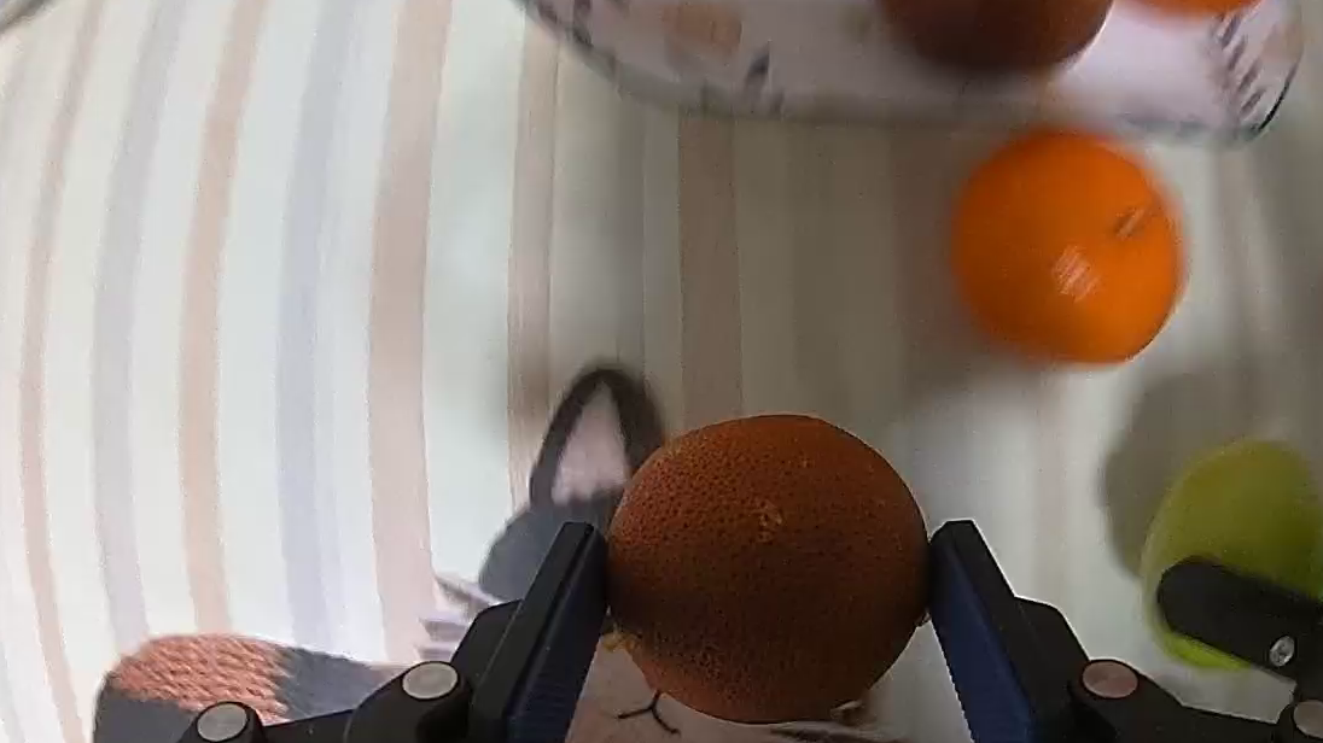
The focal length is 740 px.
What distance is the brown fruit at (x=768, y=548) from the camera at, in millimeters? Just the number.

96

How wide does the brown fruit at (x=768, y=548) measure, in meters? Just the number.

0.047

